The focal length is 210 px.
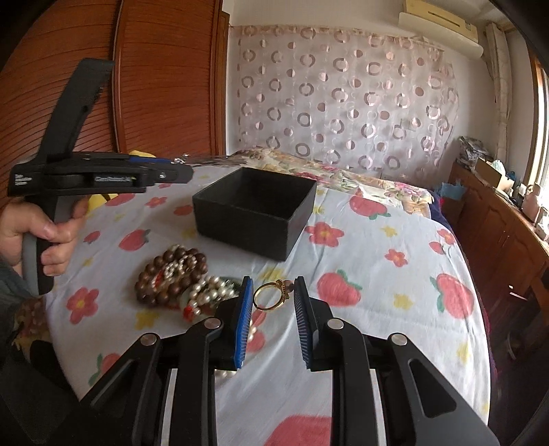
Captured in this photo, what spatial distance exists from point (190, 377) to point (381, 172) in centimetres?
221.3

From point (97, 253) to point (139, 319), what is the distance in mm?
151

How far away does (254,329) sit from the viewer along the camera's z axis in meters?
0.17

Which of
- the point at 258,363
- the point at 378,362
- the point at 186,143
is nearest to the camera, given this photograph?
the point at 378,362

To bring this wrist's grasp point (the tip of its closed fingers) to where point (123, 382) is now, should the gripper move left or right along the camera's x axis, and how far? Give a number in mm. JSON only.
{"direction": "left", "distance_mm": 51}

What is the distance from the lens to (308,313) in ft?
0.28

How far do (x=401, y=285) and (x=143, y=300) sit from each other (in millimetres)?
281

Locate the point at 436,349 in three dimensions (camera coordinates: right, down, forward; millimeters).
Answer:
(160, 117, 136)

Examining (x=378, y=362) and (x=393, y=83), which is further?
(x=393, y=83)

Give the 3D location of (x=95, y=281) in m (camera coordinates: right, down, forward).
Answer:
(-0.221, 0.062, 0.187)

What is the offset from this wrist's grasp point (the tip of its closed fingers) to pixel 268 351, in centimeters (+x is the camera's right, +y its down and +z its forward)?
(-0.5, 6.1, 2.3)

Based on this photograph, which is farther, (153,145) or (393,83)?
(393,83)

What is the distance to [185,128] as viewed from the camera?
1.05 meters

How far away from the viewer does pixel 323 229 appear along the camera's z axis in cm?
29.9

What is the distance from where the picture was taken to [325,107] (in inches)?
68.36

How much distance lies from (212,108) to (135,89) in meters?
0.61

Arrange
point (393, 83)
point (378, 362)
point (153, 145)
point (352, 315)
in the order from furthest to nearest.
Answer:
point (393, 83), point (153, 145), point (352, 315), point (378, 362)

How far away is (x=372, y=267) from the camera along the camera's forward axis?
235 mm

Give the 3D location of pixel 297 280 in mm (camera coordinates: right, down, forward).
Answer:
(13, 27, 112)

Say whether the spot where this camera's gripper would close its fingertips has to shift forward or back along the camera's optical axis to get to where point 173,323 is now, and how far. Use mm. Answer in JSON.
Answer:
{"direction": "forward", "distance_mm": 35}

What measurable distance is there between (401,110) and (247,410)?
2.18 m

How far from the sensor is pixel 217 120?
1275 millimetres

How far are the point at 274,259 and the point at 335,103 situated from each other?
199.1cm

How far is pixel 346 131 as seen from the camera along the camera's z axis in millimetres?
1790

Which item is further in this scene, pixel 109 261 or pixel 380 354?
pixel 109 261

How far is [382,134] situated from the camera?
1.66 metres

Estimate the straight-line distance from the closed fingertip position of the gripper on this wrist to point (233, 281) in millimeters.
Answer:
77
